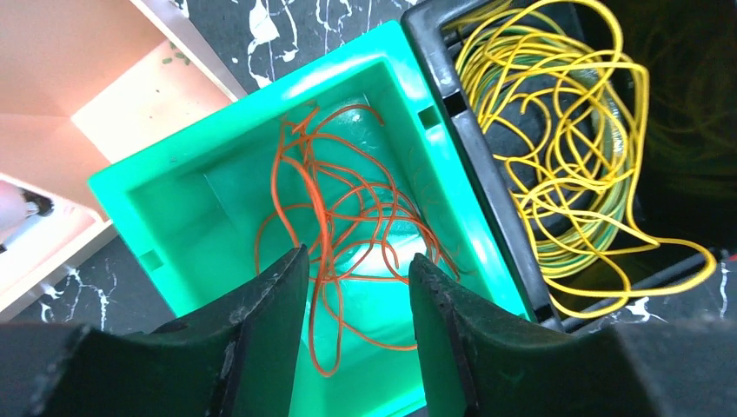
larger camera distance point (x=196, y=155) or point (x=202, y=104) ... point (x=202, y=104)
farther item, point (x=88, y=295) vs point (x=385, y=99) ... point (x=88, y=295)
camera range to point (x=643, y=265) (millimetres) ... 196
nearer item, point (x=223, y=202) vs point (x=486, y=52) ... point (x=486, y=52)
range point (x=196, y=155) to point (x=486, y=52) (millimetres) ... 137
3D distance between point (x=223, y=202) and point (x=385, y=99) (millimetres) ... 107
